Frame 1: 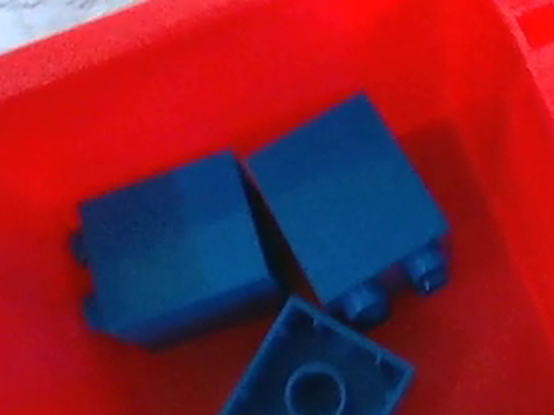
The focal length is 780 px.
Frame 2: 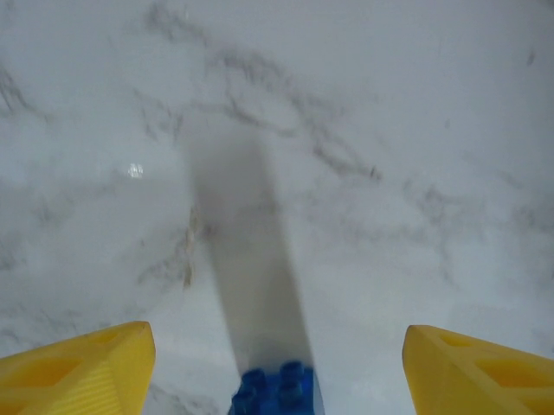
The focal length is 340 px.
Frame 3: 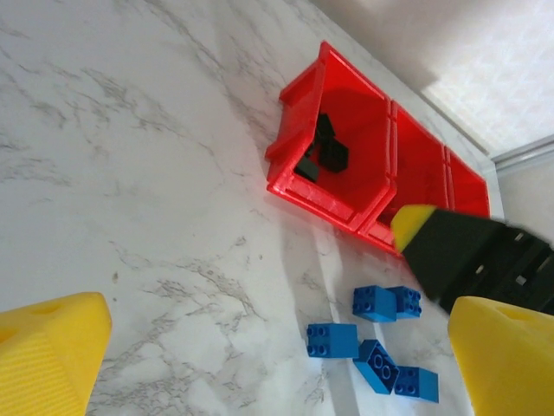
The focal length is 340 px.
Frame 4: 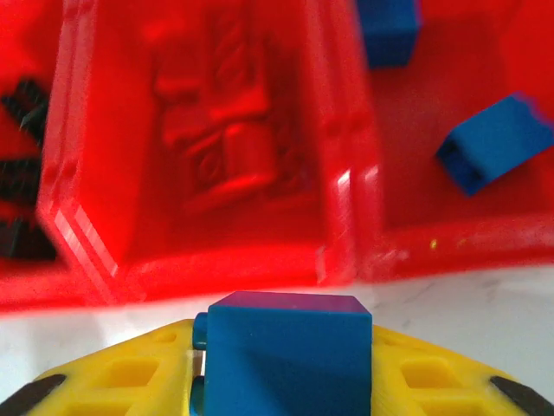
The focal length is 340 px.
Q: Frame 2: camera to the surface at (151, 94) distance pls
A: 15.0 cm from the camera.
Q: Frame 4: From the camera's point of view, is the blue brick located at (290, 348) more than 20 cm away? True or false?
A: false
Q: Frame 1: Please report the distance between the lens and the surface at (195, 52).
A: The surface at (195, 52) sits about 14.4 cm away.
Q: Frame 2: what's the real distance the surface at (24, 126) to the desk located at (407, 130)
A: 17.2 cm
